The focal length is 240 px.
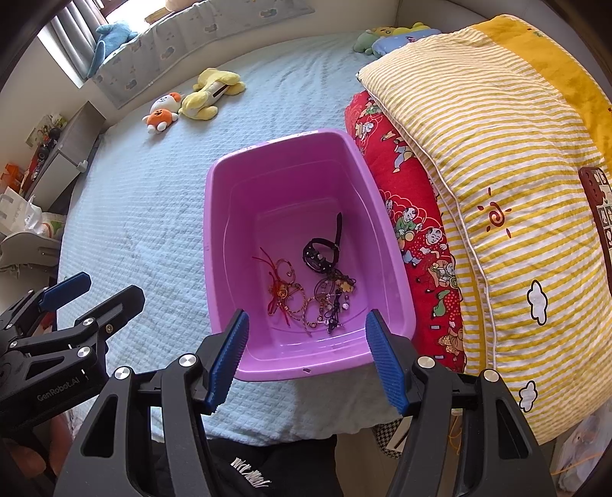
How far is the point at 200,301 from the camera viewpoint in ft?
1.60

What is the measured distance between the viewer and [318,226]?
19.87 inches

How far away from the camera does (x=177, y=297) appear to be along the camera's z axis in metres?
0.50

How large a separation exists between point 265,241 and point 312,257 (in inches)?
5.20

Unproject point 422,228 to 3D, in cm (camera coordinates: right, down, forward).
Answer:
(14.7, -4.2, 27.4)

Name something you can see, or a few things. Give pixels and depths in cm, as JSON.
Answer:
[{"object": "purple bin", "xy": [224, 237], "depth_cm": 36.6}]

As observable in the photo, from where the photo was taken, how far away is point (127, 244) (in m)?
0.57

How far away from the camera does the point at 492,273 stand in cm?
16.0

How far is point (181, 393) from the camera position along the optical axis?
0.06 m

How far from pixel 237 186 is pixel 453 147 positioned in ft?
1.21

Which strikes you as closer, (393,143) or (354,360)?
(354,360)

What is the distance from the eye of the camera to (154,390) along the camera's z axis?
0.209 ft

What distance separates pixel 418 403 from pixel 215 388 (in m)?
0.07

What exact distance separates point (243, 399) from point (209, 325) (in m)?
0.18

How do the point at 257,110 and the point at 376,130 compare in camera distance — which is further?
the point at 257,110

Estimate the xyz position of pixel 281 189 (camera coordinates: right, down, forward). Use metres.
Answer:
(-0.054, -0.149, 0.468)

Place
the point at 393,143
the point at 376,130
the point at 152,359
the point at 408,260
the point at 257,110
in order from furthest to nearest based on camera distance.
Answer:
1. the point at 257,110
2. the point at 152,359
3. the point at 376,130
4. the point at 393,143
5. the point at 408,260

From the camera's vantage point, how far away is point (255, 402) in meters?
0.41
